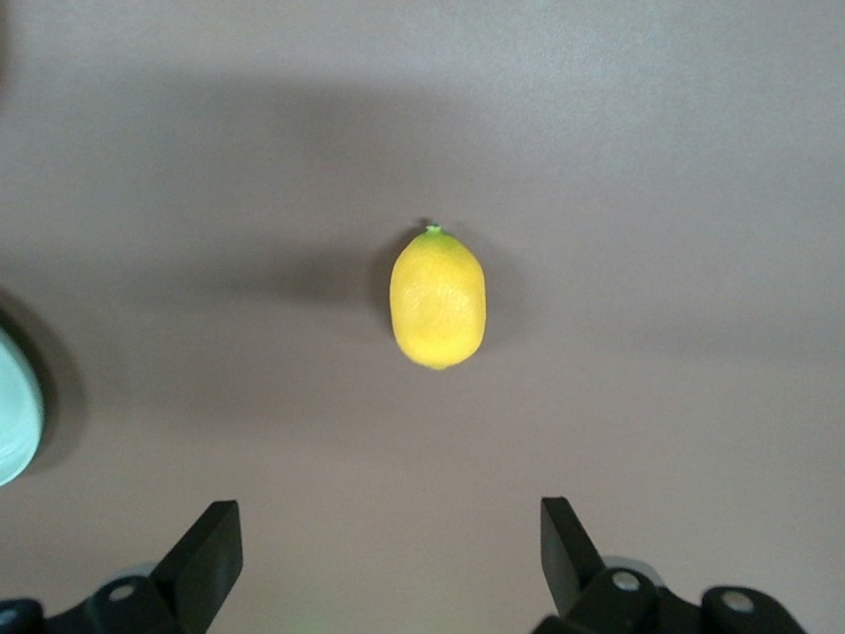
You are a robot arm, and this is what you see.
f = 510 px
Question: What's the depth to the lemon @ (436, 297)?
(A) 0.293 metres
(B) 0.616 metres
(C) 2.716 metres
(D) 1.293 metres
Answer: A

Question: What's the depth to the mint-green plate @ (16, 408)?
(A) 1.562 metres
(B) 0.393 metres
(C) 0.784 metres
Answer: B

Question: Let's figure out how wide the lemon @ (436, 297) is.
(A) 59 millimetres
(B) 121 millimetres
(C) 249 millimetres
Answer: A

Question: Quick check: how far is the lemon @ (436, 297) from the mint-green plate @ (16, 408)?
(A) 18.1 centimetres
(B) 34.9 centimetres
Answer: B

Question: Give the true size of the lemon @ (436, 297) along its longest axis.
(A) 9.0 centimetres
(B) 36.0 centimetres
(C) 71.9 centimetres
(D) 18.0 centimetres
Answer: A

